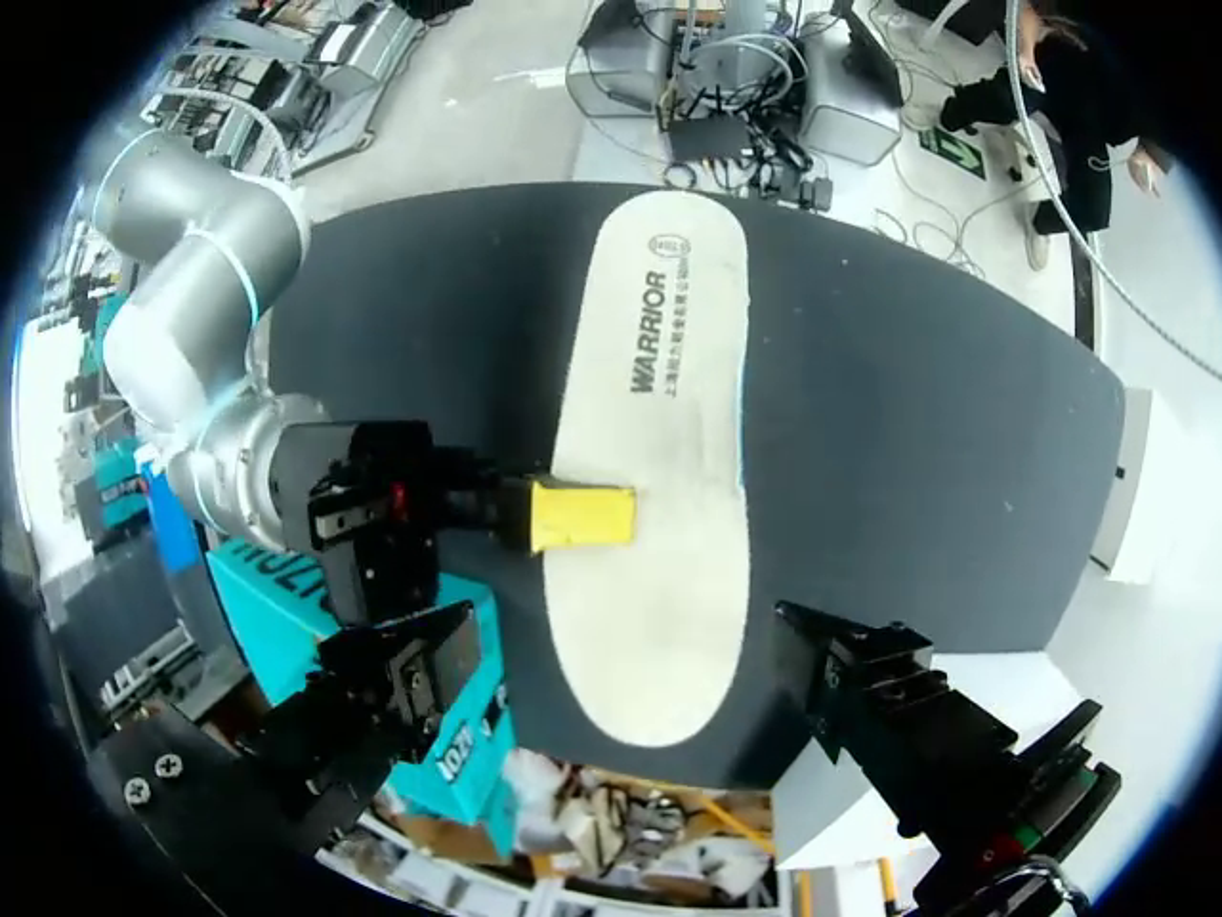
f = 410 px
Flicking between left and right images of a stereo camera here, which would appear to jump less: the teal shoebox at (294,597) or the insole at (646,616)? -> the teal shoebox
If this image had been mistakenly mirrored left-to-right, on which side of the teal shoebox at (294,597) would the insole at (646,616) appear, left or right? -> left
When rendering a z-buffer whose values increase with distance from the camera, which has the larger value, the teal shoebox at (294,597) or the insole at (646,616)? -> the teal shoebox
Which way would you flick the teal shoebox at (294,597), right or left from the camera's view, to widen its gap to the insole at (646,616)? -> left
